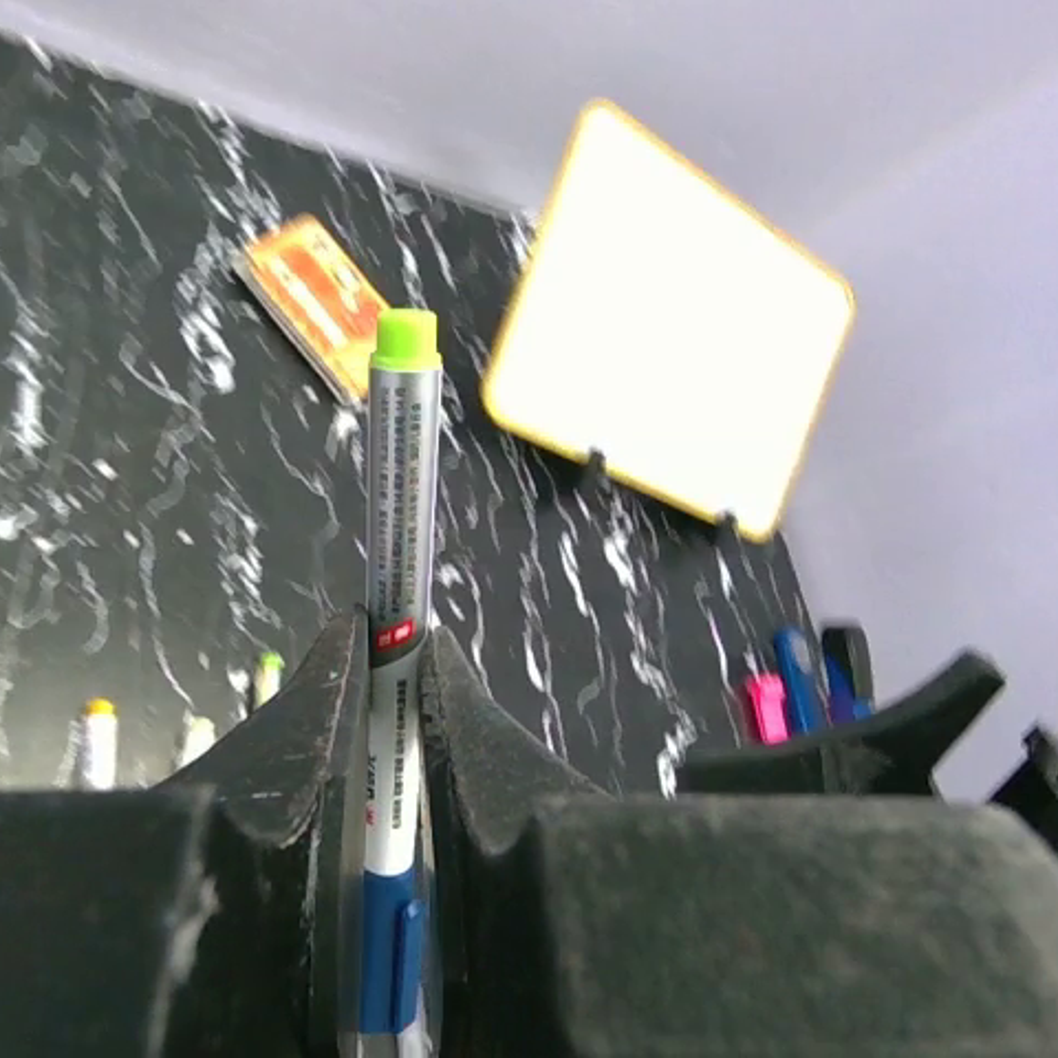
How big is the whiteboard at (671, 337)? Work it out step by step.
True size ≈ 21.1 cm
Edge pixels: (619, 479), (726, 192)
Apparent size = √((726 - 619)² + (479 - 192)²) = 306 px
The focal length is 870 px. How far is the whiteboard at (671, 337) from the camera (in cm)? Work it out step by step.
Distance from the camera = focal length · true size / apparent size = 870 · 21.1 / 306 = 60.0 cm
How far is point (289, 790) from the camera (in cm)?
7.8
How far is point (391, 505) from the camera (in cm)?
12.1
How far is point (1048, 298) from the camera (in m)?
0.657
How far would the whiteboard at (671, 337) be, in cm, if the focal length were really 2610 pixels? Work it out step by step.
Distance from the camera = focal length · true size / apparent size = 2610 · 21.1 / 306 = 180.0 cm
